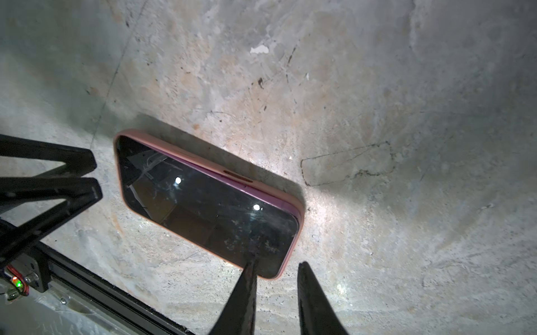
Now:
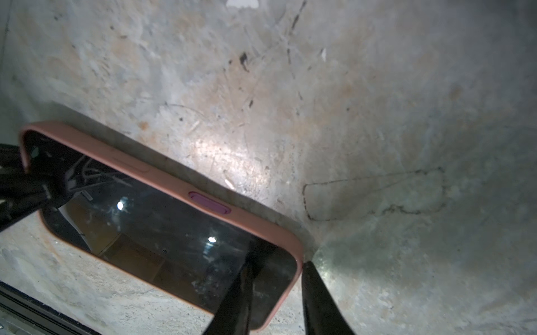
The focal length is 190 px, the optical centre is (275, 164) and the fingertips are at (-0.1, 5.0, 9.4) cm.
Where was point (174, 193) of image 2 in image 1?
[211, 173]
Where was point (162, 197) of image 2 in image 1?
[202, 176]
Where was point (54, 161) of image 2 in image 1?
[134, 155]
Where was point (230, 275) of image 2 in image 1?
[250, 235]
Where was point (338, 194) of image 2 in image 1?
[324, 165]
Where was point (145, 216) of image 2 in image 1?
[191, 191]
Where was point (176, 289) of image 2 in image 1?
[214, 247]
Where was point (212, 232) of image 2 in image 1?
[236, 201]
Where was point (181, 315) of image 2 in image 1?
[212, 277]
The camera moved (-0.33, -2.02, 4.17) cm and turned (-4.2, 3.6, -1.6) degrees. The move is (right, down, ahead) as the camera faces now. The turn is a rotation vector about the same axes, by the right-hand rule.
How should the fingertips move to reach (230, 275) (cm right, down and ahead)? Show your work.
In image 1: (250, 235)
Lens distortion: small
Without the rotation = (250, 235) rotated by (4.2, -3.6, 1.6) degrees = (237, 219)
Shift in y = 219 - 275 = -56 px
Pixels from centre = 219 - 164 = 55 px
Depth = (focal length * move down - pixels from centre * move ahead) / shift = (190 * (-2.02) - 55 * 4.17) / (-56) = (-383.8 - 229.35) / (-56) = -613.15 / (-56) = 10.9 cm
Right of the camera ≈ -2.7 cm
Down from the camera ≈ 6.0 cm
From the fingertips = (right, down, depth) - fingertips = (-2.7, 6.0, 10.9) - (-0.1, 5.0, 9.4) = (-2.6, 1.0, 1.5) cm
Between the fingers? maybe
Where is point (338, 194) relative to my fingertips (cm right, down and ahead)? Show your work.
In image 1: (324, 165)
Lens distortion: small
Without the rotation = (324, 165) rotated by (4.2, -3.6, 1.6) degrees = (312, 152)
Shift in y = 152 - 194 = -42 px
Pixels from centre = 152 - 164 = -12 px
Depth = (focal length * move down - pixels from centre * move ahead) / shift = (190 * (-2.02) - (-12) * 4.17) / (-42) = (-383.8 - (-50.04)) / (-42) = -333.76 / (-42) = 7.9 cm
Right of the camera = (x - centre x) * depth / focal length = (338 - 275) * 7.9 / 190 = 2.6 cm
Down from the camera = (y - centre y) * depth / focal length = (194 - 164) * 7.9 / 190 = 1.2 cm
From the fingertips = (right, down, depth) - fingertips = (2.6, 1.2, 7.9) - (-0.1, 5.0, 9.4) = (2.7, -3.8, -1.5) cm
Between the fingers? no
